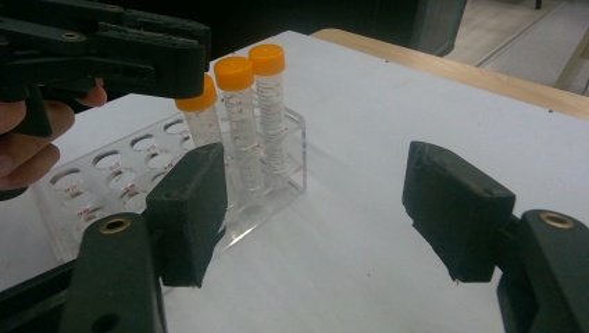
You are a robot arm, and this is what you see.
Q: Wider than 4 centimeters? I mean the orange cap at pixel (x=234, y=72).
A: no
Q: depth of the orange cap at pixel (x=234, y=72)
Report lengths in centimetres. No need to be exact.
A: about 16 centimeters
